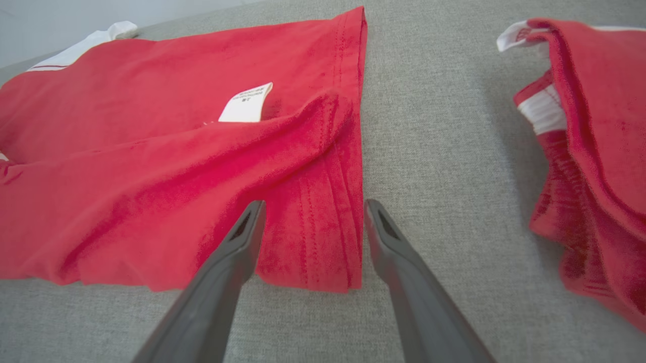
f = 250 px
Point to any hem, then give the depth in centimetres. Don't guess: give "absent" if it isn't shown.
(323, 242), 12 cm
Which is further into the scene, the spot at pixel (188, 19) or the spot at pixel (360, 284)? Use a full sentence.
In this photo, of the spot at pixel (188, 19) and the spot at pixel (360, 284), the more distant one is the spot at pixel (188, 19).
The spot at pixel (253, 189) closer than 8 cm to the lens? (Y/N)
N
